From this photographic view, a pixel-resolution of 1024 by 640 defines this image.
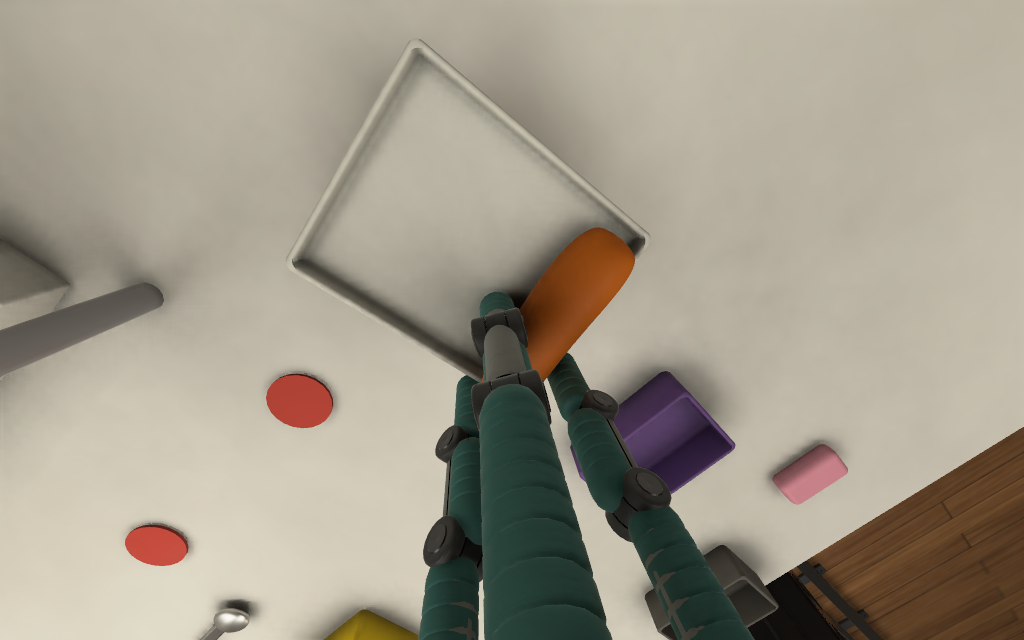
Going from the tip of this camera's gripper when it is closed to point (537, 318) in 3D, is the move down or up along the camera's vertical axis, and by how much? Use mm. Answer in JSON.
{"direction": "up", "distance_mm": 23}

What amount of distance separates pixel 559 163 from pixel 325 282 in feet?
0.353

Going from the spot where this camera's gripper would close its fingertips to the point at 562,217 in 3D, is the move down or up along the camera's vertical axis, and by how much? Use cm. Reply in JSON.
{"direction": "up", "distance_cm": 6.7}

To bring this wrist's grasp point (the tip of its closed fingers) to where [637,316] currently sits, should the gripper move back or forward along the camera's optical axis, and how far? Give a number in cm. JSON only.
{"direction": "forward", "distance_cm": 7.1}

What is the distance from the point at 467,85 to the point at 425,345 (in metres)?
0.105

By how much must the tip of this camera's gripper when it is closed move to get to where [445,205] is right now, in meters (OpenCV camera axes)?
(-0.028, -0.070, -0.015)

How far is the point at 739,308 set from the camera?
25.0 centimetres

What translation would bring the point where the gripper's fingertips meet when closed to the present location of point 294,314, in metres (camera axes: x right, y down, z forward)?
(-0.129, -0.025, 0.050)

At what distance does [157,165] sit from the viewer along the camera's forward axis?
191 mm

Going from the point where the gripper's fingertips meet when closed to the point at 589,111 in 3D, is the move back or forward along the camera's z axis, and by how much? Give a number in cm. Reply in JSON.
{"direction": "forward", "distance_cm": 2.4}

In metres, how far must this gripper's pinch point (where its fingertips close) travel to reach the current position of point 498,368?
0.071

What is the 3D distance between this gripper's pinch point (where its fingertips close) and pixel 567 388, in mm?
27

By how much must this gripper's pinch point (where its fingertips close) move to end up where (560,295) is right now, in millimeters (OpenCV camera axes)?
(19, -32, -23)

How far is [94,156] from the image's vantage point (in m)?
0.187

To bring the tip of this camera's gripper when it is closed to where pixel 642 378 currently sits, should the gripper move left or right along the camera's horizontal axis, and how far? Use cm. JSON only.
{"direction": "right", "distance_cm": 9.0}

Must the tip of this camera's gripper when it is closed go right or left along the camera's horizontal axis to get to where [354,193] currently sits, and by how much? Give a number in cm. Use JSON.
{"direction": "left", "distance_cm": 6.4}

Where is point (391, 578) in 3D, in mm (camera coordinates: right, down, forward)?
(-100, 214, 314)

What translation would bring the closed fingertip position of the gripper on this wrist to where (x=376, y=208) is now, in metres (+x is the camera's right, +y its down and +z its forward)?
(-0.056, -0.068, -0.017)

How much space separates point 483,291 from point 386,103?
8.2 centimetres

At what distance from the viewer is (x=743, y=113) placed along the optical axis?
0.206 m
